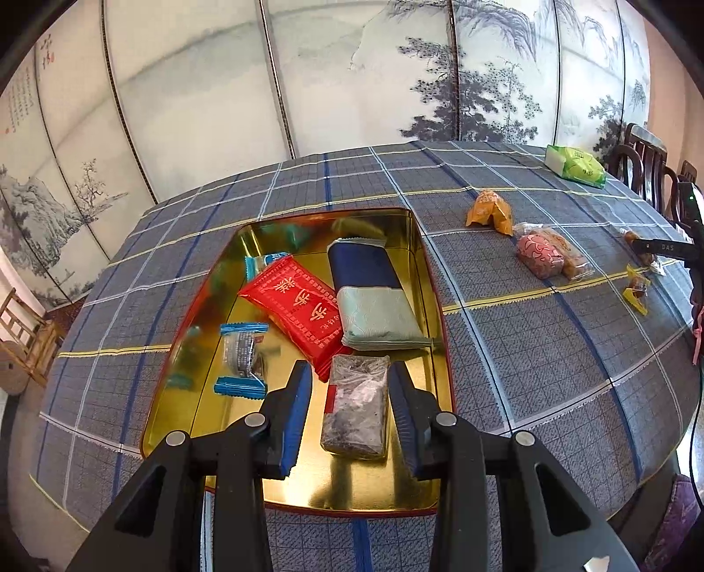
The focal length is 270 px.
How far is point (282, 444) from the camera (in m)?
0.07
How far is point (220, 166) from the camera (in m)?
0.67
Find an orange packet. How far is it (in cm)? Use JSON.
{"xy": [491, 211], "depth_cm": 27.0}
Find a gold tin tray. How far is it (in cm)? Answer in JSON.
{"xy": [352, 480], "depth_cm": 13.7}
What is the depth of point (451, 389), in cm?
11.9
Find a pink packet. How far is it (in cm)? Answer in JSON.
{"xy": [539, 255], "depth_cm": 21.8}
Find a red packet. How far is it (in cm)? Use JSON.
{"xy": [299, 308], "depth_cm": 21.0}
